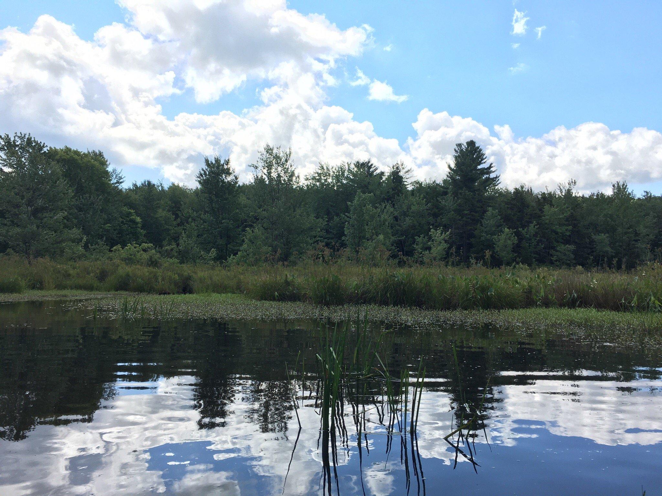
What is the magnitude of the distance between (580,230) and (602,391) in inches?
1906

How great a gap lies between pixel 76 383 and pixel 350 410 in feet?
8.78

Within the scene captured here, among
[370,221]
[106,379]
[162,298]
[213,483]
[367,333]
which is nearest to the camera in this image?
[213,483]

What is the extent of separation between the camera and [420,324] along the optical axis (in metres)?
8.48

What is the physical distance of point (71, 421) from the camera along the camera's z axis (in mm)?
3291

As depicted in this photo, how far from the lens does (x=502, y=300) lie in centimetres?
1074

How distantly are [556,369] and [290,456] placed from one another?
3.68 meters

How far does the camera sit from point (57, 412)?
3.47m

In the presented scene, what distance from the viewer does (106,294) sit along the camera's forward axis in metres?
15.2

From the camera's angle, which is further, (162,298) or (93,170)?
(93,170)

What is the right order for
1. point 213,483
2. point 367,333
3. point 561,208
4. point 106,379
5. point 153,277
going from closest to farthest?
1. point 213,483
2. point 106,379
3. point 367,333
4. point 153,277
5. point 561,208

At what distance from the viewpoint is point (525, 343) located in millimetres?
6734

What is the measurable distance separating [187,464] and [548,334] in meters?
6.71

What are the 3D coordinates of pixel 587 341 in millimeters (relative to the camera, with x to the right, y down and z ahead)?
(3960, 1440, 6953)

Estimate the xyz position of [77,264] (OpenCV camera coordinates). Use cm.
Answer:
(-1081, 72, 1922)

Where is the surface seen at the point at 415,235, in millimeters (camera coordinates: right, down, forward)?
(8419, -1212, 45031)

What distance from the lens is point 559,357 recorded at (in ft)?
18.9

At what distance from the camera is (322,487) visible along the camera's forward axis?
95.7 inches

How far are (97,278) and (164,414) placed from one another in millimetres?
16264

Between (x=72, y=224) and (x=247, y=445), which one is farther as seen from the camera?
(x=72, y=224)

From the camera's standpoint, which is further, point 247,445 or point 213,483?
point 247,445

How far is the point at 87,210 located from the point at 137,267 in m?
30.6

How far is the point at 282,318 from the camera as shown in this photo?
930 centimetres
